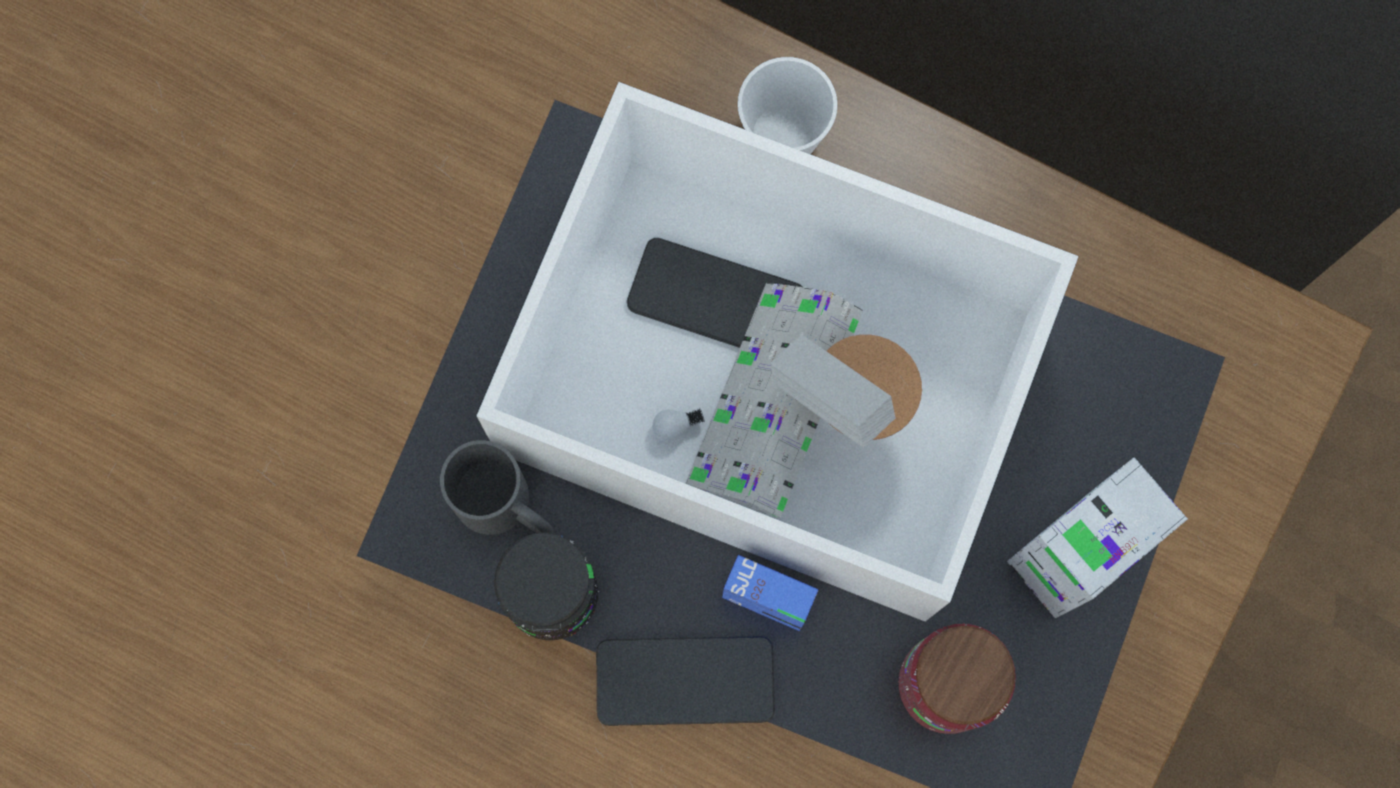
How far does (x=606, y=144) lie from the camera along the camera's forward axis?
167.6 cm

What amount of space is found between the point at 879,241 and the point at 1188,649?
17.36 inches

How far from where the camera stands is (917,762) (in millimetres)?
1745

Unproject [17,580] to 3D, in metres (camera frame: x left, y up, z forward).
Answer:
(0.589, -0.161, 1.772)

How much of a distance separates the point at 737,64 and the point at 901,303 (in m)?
0.267

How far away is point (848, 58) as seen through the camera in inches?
95.17

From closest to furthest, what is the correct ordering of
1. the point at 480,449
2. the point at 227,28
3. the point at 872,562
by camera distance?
the point at 872,562 < the point at 480,449 < the point at 227,28

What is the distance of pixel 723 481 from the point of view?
1.723 m

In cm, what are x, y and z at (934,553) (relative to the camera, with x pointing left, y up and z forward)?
(-20.3, -13.8, 177.7)

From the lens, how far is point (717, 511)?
5.315 feet

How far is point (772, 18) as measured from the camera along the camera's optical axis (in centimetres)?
242.1

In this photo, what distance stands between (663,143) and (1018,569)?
18.73 inches

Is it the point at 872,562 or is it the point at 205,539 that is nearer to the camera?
the point at 872,562

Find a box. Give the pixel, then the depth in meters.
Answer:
(759, 412), 1.722 meters

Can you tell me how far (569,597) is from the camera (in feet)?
5.433

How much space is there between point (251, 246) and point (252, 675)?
38.0cm

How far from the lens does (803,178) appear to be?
1.704m

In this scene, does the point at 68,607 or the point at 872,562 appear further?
the point at 68,607
